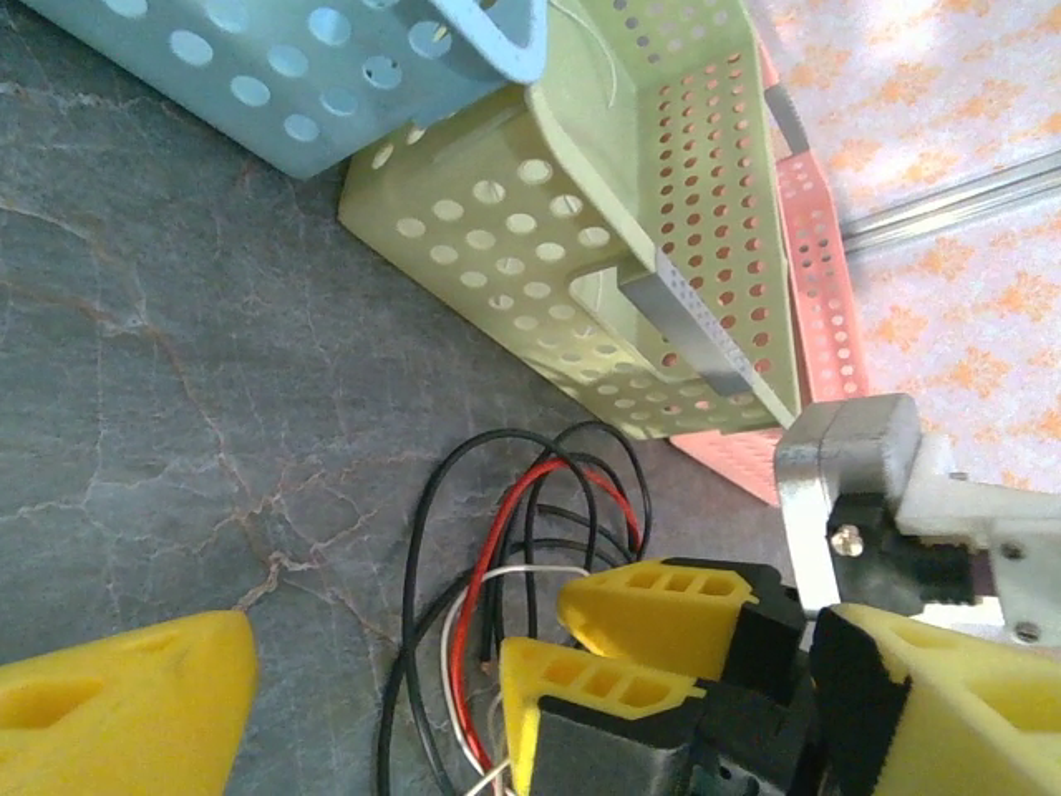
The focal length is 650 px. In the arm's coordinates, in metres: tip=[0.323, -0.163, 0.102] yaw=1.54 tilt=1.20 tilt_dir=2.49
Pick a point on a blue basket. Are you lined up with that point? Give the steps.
Blue basket: at (300, 78)
Spot straight below the gripper: (192, 654)
Offset right in the picture ≈ -0.023 m, ignoring height (the point only appears right of the landing spot because of the viewpoint)
Offset up in the picture ≈ 0.123 m
Picture right, in the arm's axes = (cos(yaw), sin(yaw)) = (cos(1.54), sin(1.54)) = (0.031, 1.000)
Picture up, in the arm's axes = (-sin(yaw), cos(yaw)) = (-1.000, 0.031)
Move = offset right * picture right + offset up * picture up = -0.023 * (0.031, 1.000) + 0.123 * (-1.000, 0.031) = (-0.124, -0.019) m
New position = tip + move = (0.323, -0.163) + (-0.124, -0.019) = (0.199, -0.182) m
Length of the move = sqrt((-0.124)^2 + (-0.019)^2) = 0.125 m
Lined up (within 0.02 m)? 0.125 >= 0.02, so no
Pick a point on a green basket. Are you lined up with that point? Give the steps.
Green basket: at (591, 214)
Spot straight below the gripper: (192, 654)
Offset right in the picture ≈ 0.043 m
Offset up in the picture ≈ 0.108 m
Picture right, in the arm's axes = (cos(yaw), sin(yaw)) = (cos(1.54), sin(1.54)) = (0.031, 1.000)
Picture up, in the arm's axes = (-sin(yaw), cos(yaw)) = (-1.000, 0.031)
Move = offset right * picture right + offset up * picture up = 0.043 * (0.031, 1.000) + 0.108 * (-1.000, 0.031) = (-0.107, 0.046) m
New position = tip + move = (0.323, -0.163) + (-0.107, 0.046) = (0.216, -0.117) m
Length of the move = sqrt((-0.107)^2 + 0.046^2) = 0.116 m
Lined up (within 0.02 m)? 0.116 >= 0.02, so no
